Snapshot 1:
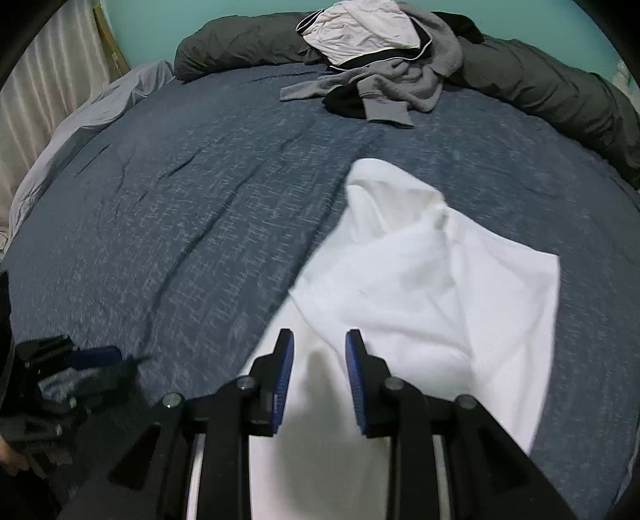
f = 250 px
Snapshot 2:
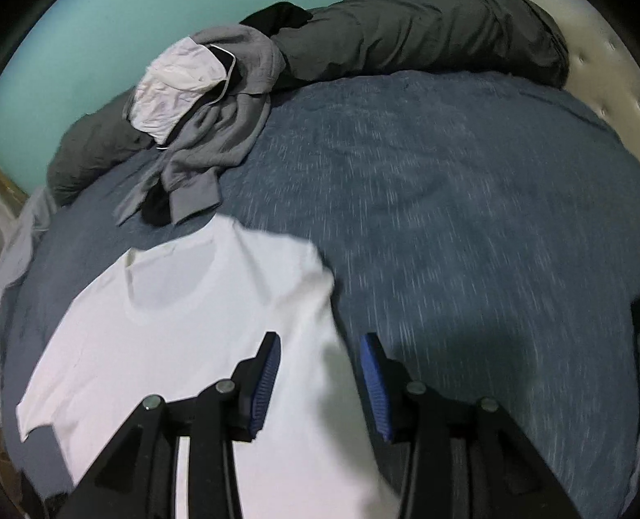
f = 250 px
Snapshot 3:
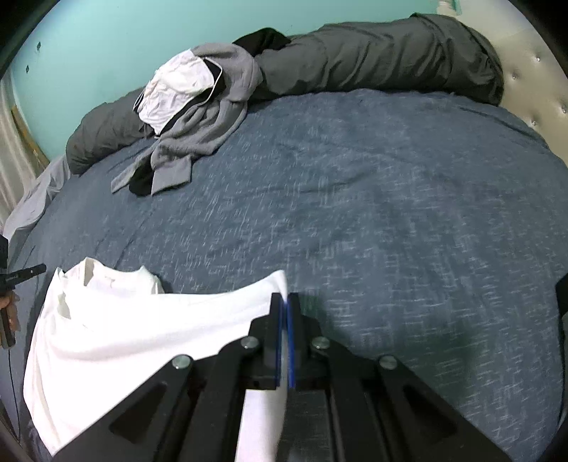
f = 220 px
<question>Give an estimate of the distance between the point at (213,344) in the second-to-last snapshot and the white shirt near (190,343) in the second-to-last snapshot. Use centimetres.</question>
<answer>2.8 cm</answer>
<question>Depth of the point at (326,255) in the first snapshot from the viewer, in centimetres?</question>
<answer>18.1 cm</answer>
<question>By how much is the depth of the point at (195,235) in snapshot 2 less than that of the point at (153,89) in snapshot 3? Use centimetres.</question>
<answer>18.2 cm</answer>
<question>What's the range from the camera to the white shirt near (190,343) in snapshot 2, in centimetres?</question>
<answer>20.1 cm</answer>
